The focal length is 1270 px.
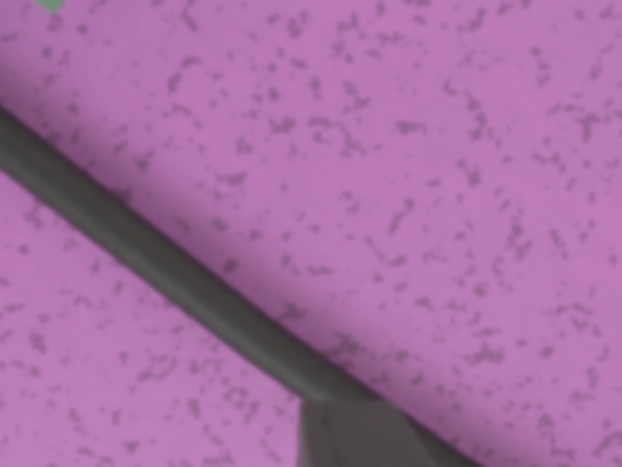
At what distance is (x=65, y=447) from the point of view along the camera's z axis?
0.588ft

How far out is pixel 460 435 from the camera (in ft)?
0.606

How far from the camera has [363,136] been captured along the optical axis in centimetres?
17.2

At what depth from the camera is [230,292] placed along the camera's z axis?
17.0 centimetres

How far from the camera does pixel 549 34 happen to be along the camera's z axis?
0.170m

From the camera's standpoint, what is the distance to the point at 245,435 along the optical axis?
7.14 inches

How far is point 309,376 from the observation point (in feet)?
0.566

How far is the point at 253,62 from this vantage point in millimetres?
167
